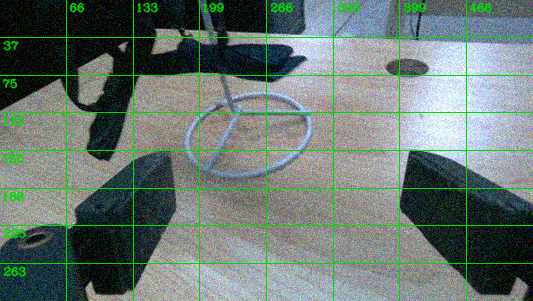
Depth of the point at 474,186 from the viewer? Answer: 69 millimetres
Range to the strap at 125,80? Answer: 181 millimetres
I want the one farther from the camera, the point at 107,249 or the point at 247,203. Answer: the point at 247,203
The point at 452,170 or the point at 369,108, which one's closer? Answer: the point at 452,170
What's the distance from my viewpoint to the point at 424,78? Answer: 319 millimetres
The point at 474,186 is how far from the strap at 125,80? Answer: 192 millimetres
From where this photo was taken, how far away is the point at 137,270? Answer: 70 millimetres
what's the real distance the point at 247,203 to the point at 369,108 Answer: 169 millimetres
